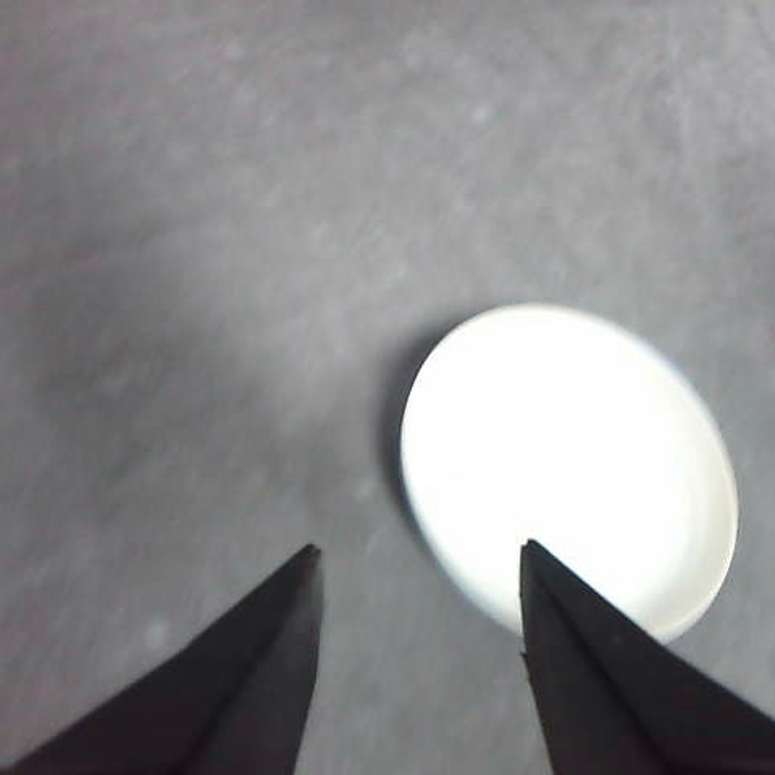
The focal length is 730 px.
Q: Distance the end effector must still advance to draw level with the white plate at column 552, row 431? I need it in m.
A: 0.302
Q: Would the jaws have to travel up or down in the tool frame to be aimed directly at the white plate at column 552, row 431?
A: down
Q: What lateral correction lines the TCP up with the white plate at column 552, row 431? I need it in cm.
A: 7.7 right
